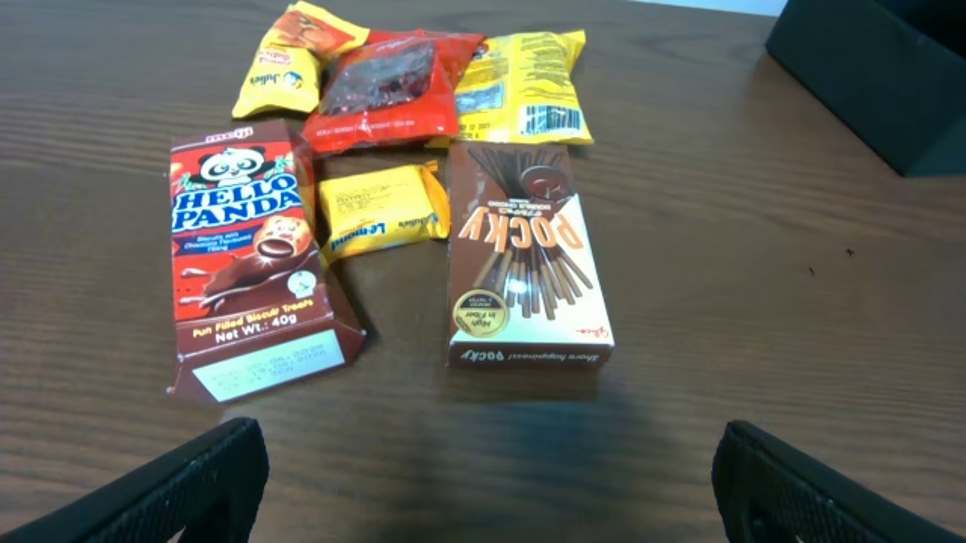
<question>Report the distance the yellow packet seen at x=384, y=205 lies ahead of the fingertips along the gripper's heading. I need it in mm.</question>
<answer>183</answer>
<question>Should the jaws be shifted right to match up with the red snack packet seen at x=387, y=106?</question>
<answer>Nope.</answer>
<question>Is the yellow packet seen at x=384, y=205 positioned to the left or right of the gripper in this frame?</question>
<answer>left</answer>
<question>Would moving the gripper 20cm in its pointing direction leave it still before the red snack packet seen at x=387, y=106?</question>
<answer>Yep.</answer>
